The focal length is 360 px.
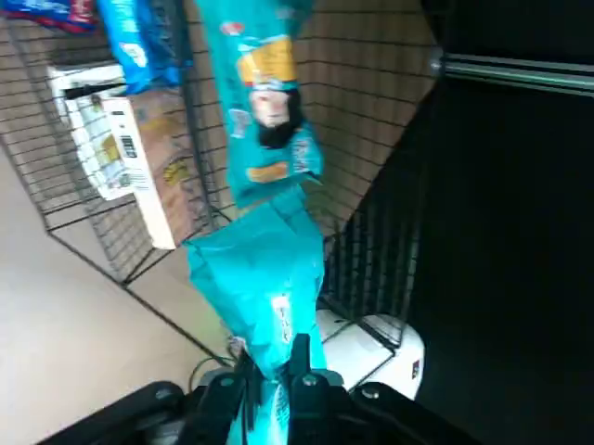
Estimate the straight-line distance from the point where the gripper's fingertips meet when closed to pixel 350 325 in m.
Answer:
0.351

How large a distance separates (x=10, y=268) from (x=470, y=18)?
2.916 feet

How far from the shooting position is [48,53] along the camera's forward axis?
0.406 m

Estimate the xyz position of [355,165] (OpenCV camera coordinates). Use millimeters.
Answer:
(129, -133, 816)

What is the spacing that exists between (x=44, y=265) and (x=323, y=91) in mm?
536

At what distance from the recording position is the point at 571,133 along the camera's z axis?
0.662m

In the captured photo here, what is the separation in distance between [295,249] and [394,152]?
31.93 inches

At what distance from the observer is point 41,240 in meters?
0.481

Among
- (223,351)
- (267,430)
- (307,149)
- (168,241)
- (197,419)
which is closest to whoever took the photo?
(197,419)

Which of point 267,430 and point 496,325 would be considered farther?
point 496,325

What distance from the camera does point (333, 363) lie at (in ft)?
1.619

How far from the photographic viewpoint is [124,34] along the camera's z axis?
0.281 meters

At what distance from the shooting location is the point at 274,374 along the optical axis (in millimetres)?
121

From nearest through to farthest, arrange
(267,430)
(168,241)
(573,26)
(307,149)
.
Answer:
1. (267,430)
2. (307,149)
3. (168,241)
4. (573,26)

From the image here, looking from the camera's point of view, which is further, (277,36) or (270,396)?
(277,36)

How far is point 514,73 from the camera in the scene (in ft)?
2.393

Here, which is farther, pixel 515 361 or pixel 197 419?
pixel 515 361

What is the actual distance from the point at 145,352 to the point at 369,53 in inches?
28.36

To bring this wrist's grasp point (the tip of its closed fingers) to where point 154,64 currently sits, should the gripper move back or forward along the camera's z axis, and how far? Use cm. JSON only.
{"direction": "forward", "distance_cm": 14.2}

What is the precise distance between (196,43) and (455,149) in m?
0.585

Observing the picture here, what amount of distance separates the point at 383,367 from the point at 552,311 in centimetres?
37.1

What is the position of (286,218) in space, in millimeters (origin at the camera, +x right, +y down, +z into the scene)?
(-4, -2, 131)

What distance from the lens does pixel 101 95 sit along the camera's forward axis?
1.328 feet

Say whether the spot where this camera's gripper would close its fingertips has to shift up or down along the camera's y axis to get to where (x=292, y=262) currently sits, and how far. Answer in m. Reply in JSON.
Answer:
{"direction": "up", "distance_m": 0.041}

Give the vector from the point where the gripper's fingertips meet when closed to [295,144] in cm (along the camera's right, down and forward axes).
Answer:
(0.7, -9.4, 2.3)

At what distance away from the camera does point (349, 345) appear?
1.553 feet

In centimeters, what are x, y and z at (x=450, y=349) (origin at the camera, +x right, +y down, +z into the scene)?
(29.5, 24.5, 69.3)
